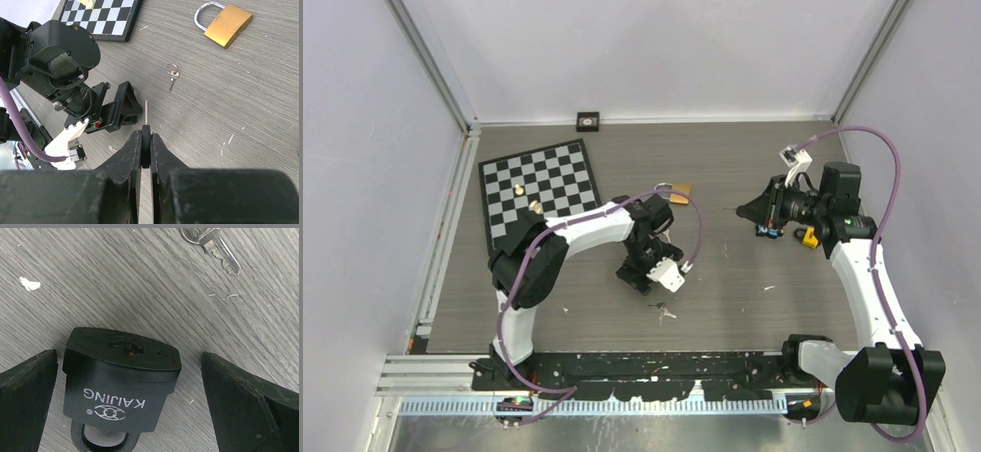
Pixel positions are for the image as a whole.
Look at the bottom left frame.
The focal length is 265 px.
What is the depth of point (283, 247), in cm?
12.6
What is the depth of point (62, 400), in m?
0.167
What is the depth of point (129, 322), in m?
0.144
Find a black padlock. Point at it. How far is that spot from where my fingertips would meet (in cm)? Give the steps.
Where the fingertips would meet: pixel (127, 356), depth ≈ 14.9 cm
Black padlock: pixel (118, 391), depth ≈ 12.0 cm
Ahead = object depth − fingertip depth = 12.0 − 14.9 = -2.9 cm
Right of the fingertips ≈ -0.3 cm
Down from the fingertips ≈ 1.2 cm
Total distance = √(ahead² + right² + down²) = √((-2.9)² + (-0.3)² + 1.2²) = 3.2 cm
